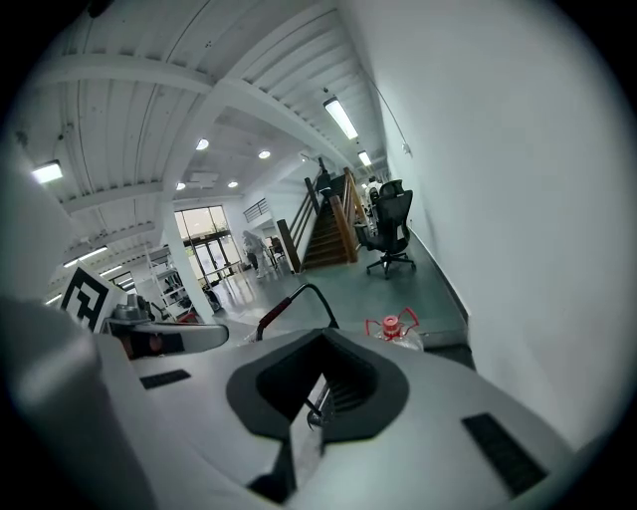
Does the camera see the spot at (317, 213) at a greater distance than the spot at (395, 144)?

yep

Which of the two, the spot at (344, 215) or the spot at (271, 196), is further from the camera?

the spot at (271, 196)

Of the spot at (279, 224) and the spot at (441, 134), which lies nearer to the camera?

the spot at (441, 134)

